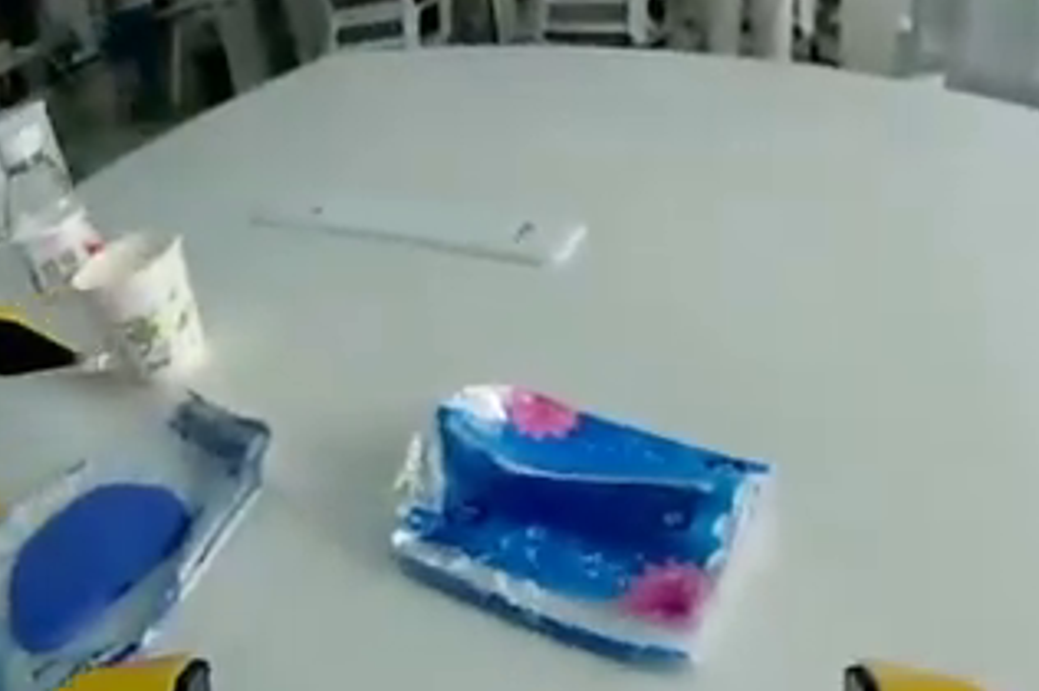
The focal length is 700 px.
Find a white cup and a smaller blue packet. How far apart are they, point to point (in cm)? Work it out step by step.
White cup: pixel (133, 284), depth ≈ 35.7 cm
Smaller blue packet: pixel (580, 524), depth ≈ 26.7 cm
Offset in the image plane ≈ 26.8 cm
Depth offset = 35.7 - 26.7 = 9.0 cm
Distance = sqrt(offset in the image plane^2 + depth offset^2) = sqrt(26.8^2 + 9.0^2) = 28.3 cm
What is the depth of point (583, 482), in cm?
26.2
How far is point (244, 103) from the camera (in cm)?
97.4
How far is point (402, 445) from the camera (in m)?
0.337
